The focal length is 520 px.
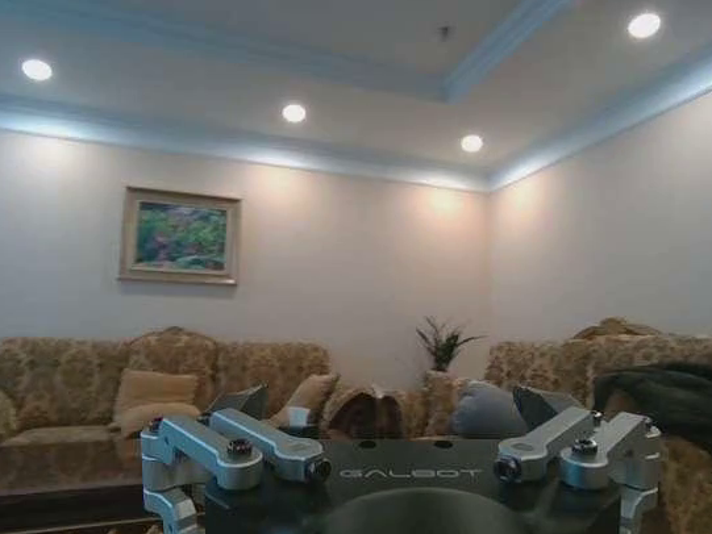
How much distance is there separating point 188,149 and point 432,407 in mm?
2597

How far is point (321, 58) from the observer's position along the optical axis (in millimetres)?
3210

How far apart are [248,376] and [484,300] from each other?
224.1 centimetres

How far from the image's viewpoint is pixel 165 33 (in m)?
2.890

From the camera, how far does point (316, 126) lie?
394.1 centimetres

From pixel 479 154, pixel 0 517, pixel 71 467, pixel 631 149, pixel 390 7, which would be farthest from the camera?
pixel 479 154

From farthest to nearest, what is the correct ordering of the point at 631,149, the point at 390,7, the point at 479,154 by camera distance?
the point at 479,154 > the point at 631,149 > the point at 390,7

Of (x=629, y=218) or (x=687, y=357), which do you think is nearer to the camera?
(x=687, y=357)

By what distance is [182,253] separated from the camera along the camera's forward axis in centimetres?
376.4

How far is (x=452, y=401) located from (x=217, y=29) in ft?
8.088

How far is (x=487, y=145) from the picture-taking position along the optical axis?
422.6 centimetres

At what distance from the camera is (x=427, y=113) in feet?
12.154

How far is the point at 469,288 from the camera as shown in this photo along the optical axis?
4.546 m

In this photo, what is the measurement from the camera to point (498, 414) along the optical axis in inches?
95.87

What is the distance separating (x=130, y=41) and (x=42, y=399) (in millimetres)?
2106

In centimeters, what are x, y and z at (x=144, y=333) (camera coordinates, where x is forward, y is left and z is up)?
(359.2, 146.9, -46.3)

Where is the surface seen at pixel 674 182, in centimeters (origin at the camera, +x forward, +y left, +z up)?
(293.1, -184.6, 49.2)

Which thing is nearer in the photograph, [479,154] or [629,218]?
[629,218]

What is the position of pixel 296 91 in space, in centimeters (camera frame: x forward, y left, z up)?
(342.4, 38.9, 115.8)

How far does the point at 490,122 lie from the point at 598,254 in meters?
1.239

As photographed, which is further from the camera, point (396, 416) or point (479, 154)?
point (479, 154)

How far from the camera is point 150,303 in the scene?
11.941ft

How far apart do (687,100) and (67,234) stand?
3.982 meters
